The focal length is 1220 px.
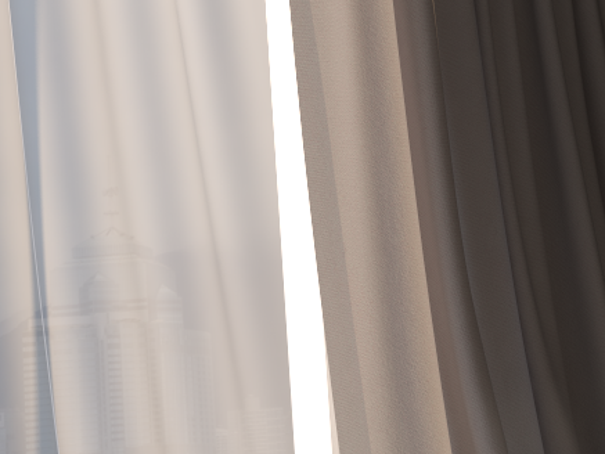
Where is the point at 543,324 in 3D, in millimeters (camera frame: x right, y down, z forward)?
(534, 220, 2701)

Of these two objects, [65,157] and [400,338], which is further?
[400,338]

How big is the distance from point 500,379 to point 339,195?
0.53 metres

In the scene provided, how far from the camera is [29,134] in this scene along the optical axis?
2246 mm

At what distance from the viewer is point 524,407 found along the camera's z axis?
2.61m

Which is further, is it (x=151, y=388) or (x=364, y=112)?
(x=364, y=112)

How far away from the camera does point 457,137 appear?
2.70 m

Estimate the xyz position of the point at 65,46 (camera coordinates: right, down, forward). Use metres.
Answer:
(-0.42, -0.32, 2.25)

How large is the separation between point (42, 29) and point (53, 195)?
0.98 ft

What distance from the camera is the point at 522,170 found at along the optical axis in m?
2.78

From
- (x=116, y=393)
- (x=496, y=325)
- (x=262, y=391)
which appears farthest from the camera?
(x=496, y=325)

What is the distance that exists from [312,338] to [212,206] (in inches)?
13.0

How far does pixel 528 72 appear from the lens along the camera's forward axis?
292cm

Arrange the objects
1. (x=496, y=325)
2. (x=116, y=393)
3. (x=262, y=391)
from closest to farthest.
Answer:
(x=116, y=393), (x=262, y=391), (x=496, y=325)

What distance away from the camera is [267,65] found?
8.18 ft

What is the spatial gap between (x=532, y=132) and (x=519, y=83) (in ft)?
0.49

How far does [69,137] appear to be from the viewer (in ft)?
7.38

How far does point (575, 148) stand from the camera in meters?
2.79

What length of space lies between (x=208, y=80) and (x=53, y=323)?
558 mm

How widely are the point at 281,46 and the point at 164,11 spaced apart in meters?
0.29

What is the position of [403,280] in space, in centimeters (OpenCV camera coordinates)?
(21, 11, 252)

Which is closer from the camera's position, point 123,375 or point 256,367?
point 123,375

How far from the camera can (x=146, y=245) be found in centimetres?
233
